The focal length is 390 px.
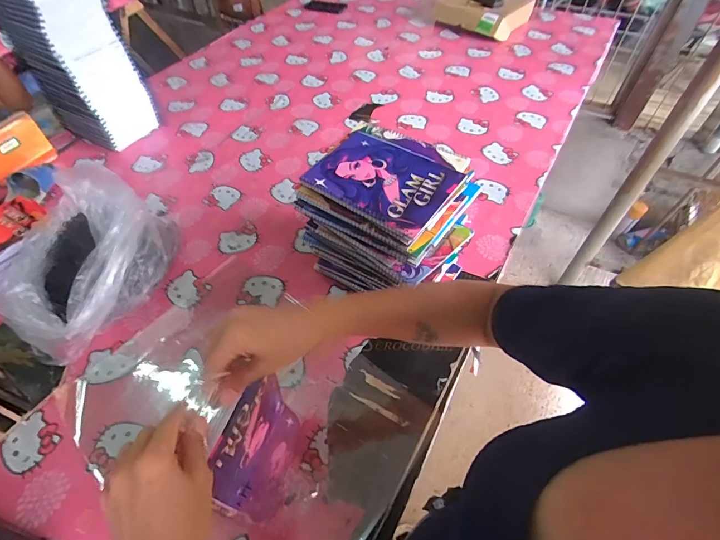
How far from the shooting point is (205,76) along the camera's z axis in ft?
4.15

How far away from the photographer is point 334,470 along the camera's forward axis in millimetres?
547

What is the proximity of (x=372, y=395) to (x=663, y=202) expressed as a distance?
214.8cm

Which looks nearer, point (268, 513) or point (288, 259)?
point (268, 513)

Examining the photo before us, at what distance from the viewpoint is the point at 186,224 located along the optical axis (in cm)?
83.6

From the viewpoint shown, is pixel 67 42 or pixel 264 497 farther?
pixel 67 42

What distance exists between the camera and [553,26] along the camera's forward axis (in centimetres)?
161.5

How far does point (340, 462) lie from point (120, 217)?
541 millimetres

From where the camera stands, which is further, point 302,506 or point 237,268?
point 237,268

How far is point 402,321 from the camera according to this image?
42.7 cm

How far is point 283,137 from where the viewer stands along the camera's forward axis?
102.9cm

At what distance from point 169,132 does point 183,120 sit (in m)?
0.06

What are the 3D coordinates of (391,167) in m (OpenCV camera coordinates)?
(0.046, -0.155, 0.587)

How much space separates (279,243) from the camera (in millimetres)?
797

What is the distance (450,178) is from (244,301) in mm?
413

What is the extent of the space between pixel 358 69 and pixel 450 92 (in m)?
0.32

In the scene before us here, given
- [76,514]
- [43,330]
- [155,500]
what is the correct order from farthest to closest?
[43,330], [76,514], [155,500]

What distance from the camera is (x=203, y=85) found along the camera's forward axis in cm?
122.2

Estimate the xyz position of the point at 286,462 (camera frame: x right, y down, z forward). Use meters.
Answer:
(-0.108, 0.277, 0.565)

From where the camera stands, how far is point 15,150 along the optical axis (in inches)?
36.24

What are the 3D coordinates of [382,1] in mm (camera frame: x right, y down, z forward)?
(93, -1167, 1669)

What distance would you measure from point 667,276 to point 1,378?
6.638 ft

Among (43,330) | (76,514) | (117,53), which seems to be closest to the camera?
(76,514)
